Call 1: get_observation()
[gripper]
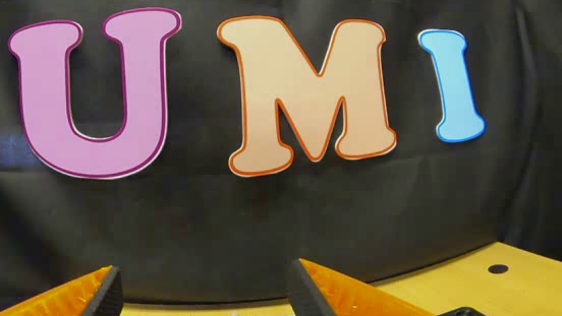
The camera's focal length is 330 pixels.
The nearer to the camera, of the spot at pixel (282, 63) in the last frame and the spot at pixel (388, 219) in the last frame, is the spot at pixel (282, 63) in the last frame.
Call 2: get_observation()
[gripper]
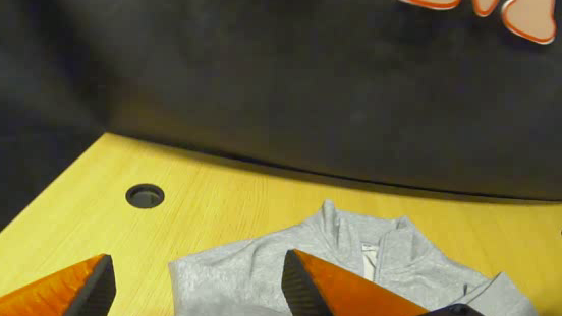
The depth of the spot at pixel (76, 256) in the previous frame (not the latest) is forty-nine centimetres.
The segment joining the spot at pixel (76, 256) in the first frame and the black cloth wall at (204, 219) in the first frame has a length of twenty-six centimetres.
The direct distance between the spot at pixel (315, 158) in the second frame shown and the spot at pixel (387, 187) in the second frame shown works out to fifteen centimetres.
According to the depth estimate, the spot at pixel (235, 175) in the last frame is forty-eight centimetres from the camera.
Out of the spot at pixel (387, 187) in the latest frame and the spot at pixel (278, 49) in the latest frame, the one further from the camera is the spot at pixel (387, 187) in the latest frame.
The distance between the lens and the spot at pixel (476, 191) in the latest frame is fifty centimetres.
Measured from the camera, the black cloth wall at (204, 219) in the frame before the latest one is fifty-six centimetres away.
